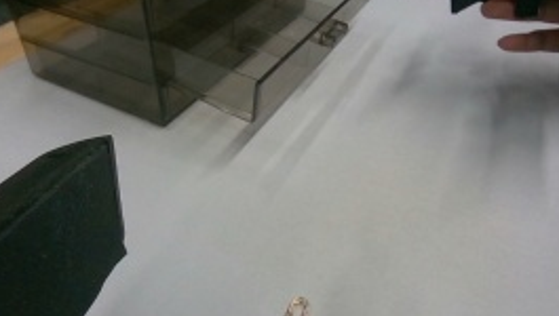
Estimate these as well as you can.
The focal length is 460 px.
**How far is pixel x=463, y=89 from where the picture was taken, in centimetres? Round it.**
approximately 39 cm

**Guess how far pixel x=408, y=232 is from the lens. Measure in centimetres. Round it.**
approximately 27 cm

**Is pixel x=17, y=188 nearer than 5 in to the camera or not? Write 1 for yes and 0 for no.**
1

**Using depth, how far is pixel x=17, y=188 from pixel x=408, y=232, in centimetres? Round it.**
approximately 23 cm

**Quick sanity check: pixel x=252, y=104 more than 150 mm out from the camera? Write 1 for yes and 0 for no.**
1

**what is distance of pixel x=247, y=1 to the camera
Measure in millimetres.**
approximately 366 mm

